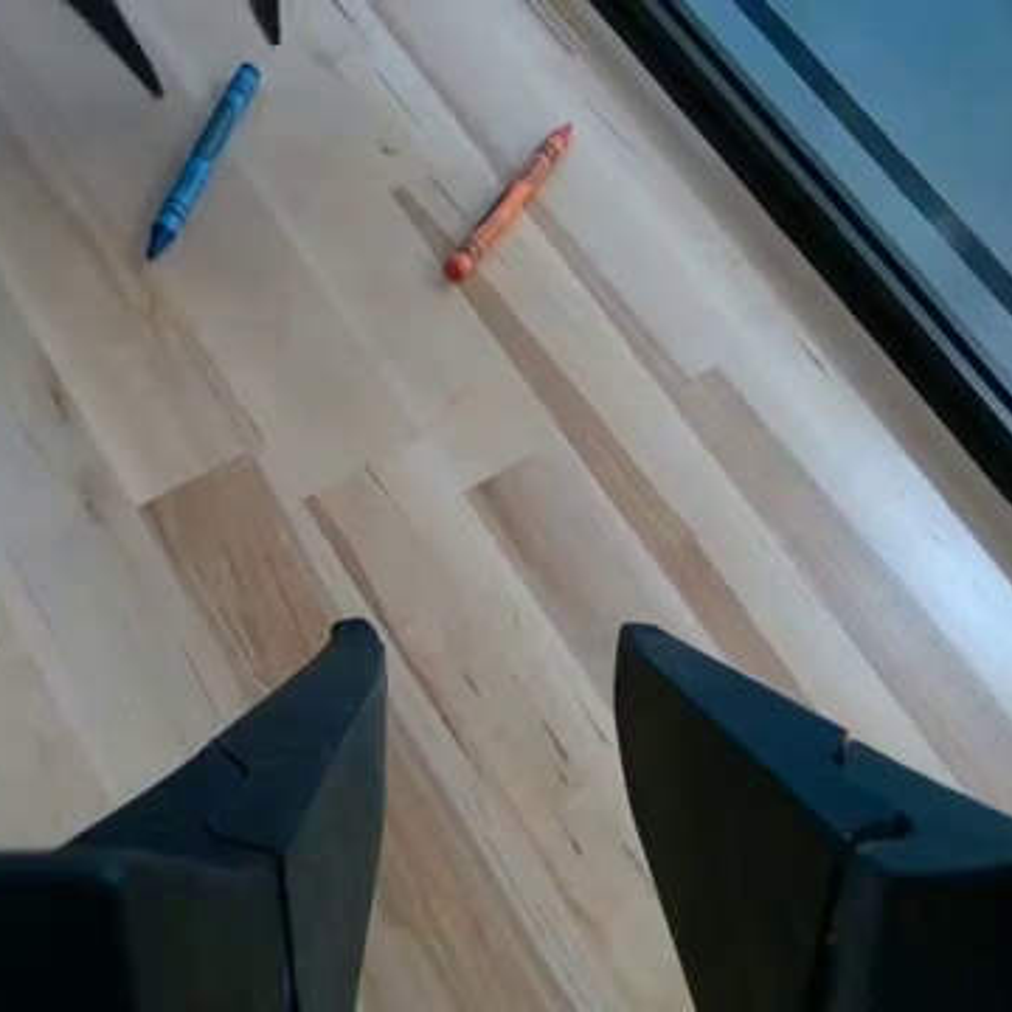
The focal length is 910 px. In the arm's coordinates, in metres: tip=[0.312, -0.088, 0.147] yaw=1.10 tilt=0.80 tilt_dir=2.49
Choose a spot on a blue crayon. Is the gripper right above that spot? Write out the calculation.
Blue crayon: pixel (195, 178)
Spot straight below the gripper: (362, 804)
Gap right in the picture ~ -0.067 m
Gap up in the picture ~ 0.202 m
Picture right, in the arm's axes = (cos(yaw), sin(yaw)) = (cos(1.10), sin(1.10)) = (0.454, 0.891)
Picture up, in the arm's axes = (-sin(yaw), cos(yaw)) = (-0.891, 0.454)
Move = gap right * picture right + gap up * picture up = -0.067 * (0.454, 0.891) + 0.202 * (-0.891, 0.454) = (-0.210, 0.032) m
New position = tip + move = (0.312, -0.088) + (-0.210, 0.032) = (0.102, -0.056) m
Distance to move = sqrt((-0.210)**2 + 0.032**2) = 0.212 m
Lined up (within 0.02 m)? 0.212 >= 0.02, so no
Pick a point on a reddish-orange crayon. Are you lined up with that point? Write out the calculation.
Reddish-orange crayon: pixel (462, 262)
Spot straight below the gripper: (362, 804)
Gap right in the picture ~ 0.026 m
Gap up in the picture ~ 0.182 m
Picture right, in the arm's axes = (cos(yaw), sin(yaw)) = (cos(1.10), sin(1.10)) = (0.454, 0.891)
Picture up, in the arm's axes = (-sin(yaw), cos(yaw)) = (-0.891, 0.454)
Move = gap right * picture right + gap up * picture up = 0.026 * (0.454, 0.891) + 0.182 * (-0.891, 0.454) = (-0.150, 0.106) m
New position = tip + move = (0.312, -0.088) + (-0.150, 0.106) = (0.162, 0.018) m
Distance to move = sqrt((-0.150)**2 + 0.106**2) = 0.184 m
Lined up (within 0.02 m)? 0.184 >= 0.02, so no
